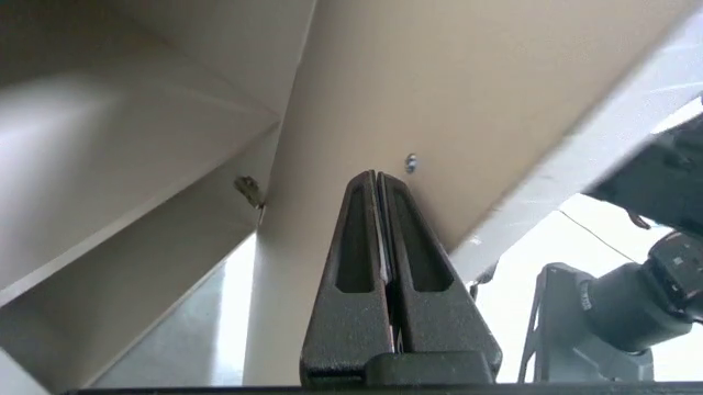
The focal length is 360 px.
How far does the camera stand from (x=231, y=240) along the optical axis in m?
0.606

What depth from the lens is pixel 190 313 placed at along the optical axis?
64.7 cm

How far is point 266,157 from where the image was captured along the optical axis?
1.762ft

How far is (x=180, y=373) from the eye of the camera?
590 mm

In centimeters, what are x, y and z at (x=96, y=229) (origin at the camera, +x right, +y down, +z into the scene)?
(-20.5, 2.3, 28.7)

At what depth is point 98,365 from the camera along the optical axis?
427 mm

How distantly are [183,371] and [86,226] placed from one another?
41.2 cm

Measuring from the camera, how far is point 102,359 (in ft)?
1.421

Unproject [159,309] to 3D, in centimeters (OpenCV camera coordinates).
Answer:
(-26.3, 15.1, 49.3)

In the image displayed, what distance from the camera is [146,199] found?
32.3cm

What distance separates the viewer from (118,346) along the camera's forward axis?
0.449 meters

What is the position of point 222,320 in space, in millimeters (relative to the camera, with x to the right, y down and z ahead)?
(-238, 224, 669)

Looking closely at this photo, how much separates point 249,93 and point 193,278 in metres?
0.286

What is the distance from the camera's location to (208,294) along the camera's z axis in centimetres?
68.1
